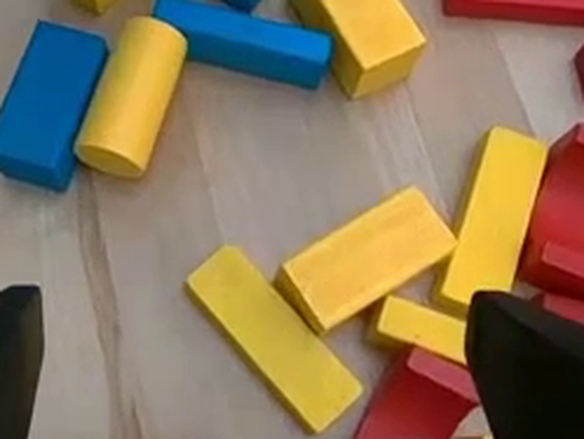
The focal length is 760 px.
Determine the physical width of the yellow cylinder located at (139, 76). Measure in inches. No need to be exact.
1 in.

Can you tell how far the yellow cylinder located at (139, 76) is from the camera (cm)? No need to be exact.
31 cm.

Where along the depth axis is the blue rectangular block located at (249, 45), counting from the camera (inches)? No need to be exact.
12 in.

